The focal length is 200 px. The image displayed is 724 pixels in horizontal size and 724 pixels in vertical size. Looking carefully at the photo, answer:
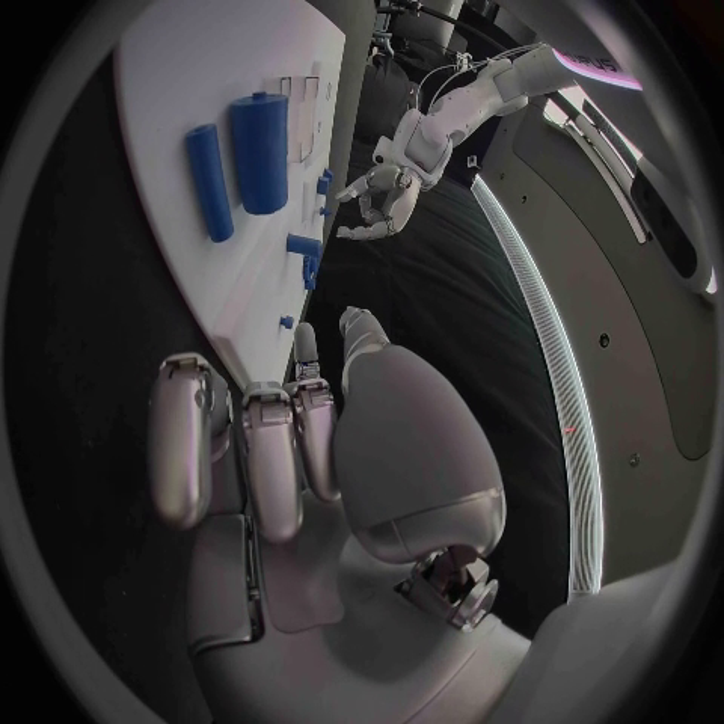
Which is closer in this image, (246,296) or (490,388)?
(246,296)

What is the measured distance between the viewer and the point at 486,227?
2.205m

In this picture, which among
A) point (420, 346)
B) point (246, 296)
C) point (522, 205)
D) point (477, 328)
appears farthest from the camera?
point (522, 205)

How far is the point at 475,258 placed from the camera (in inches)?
66.27

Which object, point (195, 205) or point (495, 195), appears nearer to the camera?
point (195, 205)

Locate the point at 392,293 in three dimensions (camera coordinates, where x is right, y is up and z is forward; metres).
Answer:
(0.206, 0.323, 1.165)

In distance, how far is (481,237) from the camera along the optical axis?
6.492 ft

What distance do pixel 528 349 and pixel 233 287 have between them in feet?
6.592

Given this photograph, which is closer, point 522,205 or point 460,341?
point 460,341

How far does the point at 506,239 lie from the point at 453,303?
1.785 metres

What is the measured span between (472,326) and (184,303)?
1477mm

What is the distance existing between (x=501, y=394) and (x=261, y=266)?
1393mm

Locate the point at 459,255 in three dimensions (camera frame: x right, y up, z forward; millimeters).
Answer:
(911, 765, 1603)

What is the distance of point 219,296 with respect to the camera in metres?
0.114

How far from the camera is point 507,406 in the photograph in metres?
1.074

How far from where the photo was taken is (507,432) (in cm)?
100.1

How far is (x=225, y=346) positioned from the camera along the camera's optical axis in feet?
0.390

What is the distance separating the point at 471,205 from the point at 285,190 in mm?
3331

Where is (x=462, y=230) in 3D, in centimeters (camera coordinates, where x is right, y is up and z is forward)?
(113.7, 115.1, 186.9)

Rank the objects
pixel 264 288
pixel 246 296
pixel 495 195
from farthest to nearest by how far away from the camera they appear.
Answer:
pixel 495 195, pixel 264 288, pixel 246 296

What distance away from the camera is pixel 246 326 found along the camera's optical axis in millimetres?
136

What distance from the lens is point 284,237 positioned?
0.182m

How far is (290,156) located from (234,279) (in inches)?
4.21
